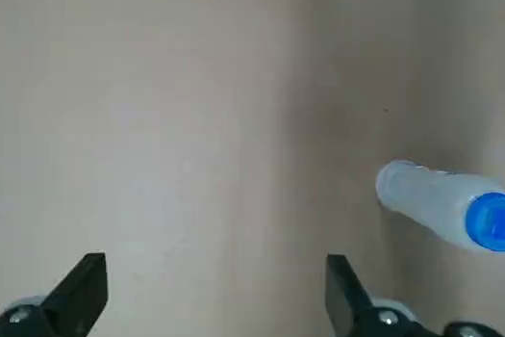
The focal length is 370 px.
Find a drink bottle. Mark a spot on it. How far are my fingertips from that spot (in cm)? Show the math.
Where the fingertips would meet: at (218, 260), depth ≈ 15.6 cm
Drink bottle: at (453, 212), depth ≈ 43.0 cm
Forward = object depth - fingertip depth = 43.0 - 15.6 = 27.4 cm
Right of the fingertips ≈ 25.8 cm
Down from the fingertips ≈ 3.4 cm
Total distance = sqrt(forward^2 + right^2 + down^2) = sqrt(27.4^2 + 25.8^2 + 3.4^2) = 37.8 cm
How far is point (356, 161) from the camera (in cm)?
63.6
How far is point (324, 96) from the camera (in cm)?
63.0
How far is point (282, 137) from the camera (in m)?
0.63
